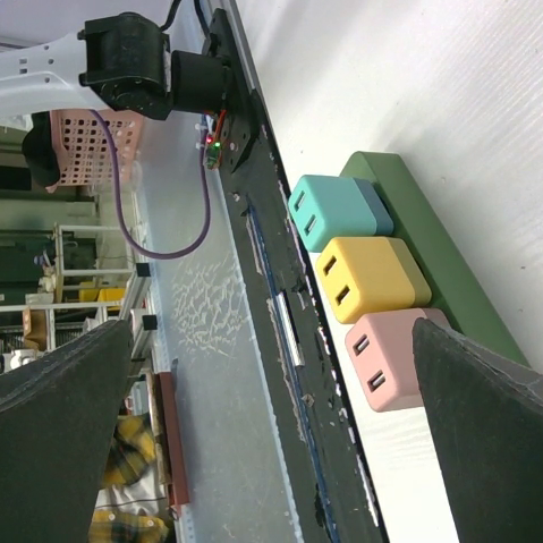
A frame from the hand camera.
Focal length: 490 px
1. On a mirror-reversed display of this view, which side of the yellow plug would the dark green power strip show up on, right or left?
left
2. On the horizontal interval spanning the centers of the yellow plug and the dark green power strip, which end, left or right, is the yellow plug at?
left
